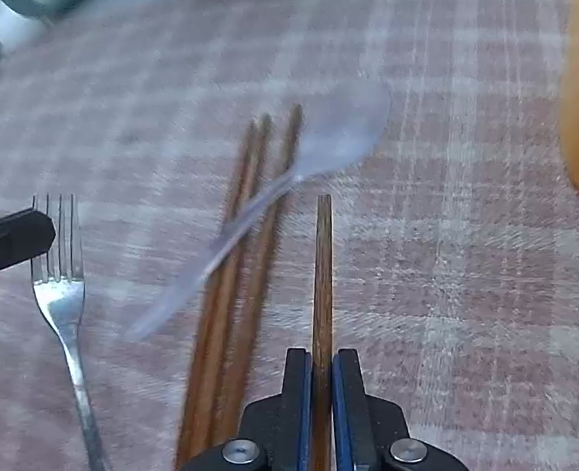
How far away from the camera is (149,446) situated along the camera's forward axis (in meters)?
0.170

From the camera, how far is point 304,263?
0.185 meters

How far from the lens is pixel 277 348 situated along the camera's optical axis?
6.81 inches

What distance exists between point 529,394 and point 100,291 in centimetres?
19.2

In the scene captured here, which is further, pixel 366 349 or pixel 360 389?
pixel 366 349

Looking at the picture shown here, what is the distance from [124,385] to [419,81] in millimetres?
196

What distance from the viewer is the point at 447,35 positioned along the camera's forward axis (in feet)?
0.709

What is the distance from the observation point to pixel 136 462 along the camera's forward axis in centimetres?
16.9

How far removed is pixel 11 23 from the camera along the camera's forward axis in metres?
0.430

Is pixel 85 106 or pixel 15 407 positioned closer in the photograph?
pixel 15 407

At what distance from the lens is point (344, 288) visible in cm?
17.6

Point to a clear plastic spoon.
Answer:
[310, 162]

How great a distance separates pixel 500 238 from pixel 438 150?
4.8cm

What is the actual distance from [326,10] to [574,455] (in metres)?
0.258

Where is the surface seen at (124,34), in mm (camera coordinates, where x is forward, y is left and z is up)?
(311, 127, 152)

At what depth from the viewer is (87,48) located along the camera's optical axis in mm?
321

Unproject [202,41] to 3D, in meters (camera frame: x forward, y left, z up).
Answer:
(0.273, 0.057, 0.124)

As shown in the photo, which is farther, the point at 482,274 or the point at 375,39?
the point at 375,39

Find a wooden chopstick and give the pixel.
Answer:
(323, 259)

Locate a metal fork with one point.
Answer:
(63, 274)
